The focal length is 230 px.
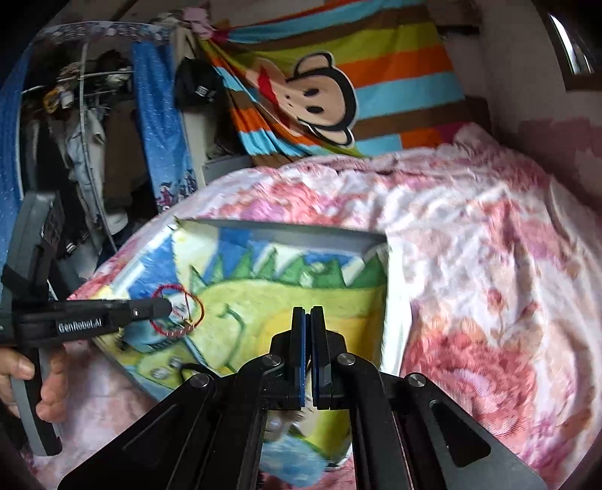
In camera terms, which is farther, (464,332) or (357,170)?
(357,170)

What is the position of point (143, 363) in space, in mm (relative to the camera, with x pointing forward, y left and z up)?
(187, 173, -119)

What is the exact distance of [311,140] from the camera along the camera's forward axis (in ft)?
4.034

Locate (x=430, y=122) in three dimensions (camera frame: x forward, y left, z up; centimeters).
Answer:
(107.8, -77.6, 80.1)

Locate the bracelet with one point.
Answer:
[177,309]

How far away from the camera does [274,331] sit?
21.5 cm

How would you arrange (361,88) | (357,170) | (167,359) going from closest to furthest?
(167,359)
(357,170)
(361,88)

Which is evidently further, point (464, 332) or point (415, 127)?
point (415, 127)

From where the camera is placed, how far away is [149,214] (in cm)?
103.1

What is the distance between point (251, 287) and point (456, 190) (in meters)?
0.660

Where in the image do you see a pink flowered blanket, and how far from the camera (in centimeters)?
(489, 264), 25.5 centimeters

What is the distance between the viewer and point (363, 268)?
0.783ft

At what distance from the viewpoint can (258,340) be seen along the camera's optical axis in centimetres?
20.8

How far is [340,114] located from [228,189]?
41.02 inches

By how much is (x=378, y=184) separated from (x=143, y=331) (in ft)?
2.209

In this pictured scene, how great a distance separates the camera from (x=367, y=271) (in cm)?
23.3

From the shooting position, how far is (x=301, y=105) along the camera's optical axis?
122.0 centimetres

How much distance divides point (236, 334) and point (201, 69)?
1479mm

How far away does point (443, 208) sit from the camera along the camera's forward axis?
0.473 meters
